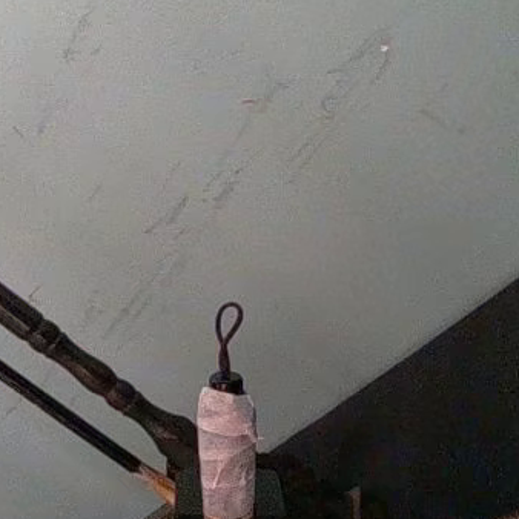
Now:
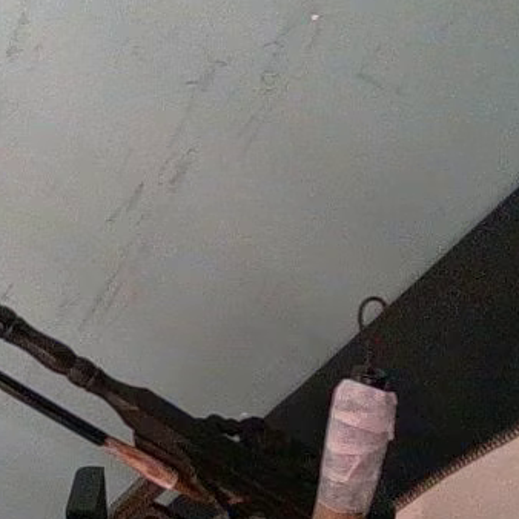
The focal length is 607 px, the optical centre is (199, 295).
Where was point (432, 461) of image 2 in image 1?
[468, 516]
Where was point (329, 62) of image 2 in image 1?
[393, 94]
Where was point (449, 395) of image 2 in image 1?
[489, 448]
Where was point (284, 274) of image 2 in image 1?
[320, 303]
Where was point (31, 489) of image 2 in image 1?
[34, 492]
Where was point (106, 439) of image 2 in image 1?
[139, 466]
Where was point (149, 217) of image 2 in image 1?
[189, 233]
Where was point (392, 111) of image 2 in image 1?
[451, 150]
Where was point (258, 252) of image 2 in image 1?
[296, 279]
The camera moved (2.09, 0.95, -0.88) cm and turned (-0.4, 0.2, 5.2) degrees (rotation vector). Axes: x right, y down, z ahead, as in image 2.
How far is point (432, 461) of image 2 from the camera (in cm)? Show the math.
Match in image 1: (468, 516)
Lens distortion: small
With the camera's turn undone = (468, 516) rotated by (0.4, -0.2, -5.2) degrees = (483, 486)
Parallax in x = 483 - 432 = 51 px
Pixels from centre = 483 - 199 = 284 px
Depth = (focal length · move right - pixels from centre · move ahead) / parallax = (607 · 2.09 - 284 · (-0.88)) / 51 = (1268.63 - (-249.92)) / 51 = 1518.55 / 51 = 29.8 cm
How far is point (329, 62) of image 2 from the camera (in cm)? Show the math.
Match in image 1: (393, 94)
Lens distortion: small
With the camera's turn undone = (393, 94) rotated by (0.4, -0.2, -5.2) degrees = (372, 73)
Parallax in x = 372 - 329 = 43 px
Pixels from centre = 372 - 199 = 173 px
Depth = (focal length · move right - pixels from centre · move ahead) / parallax = (607 · 2.09 - 173 · (-0.88)) / 43 = (1268.63 - (-152.24)) / 43 = 1420.87 / 43 = 33.0 cm
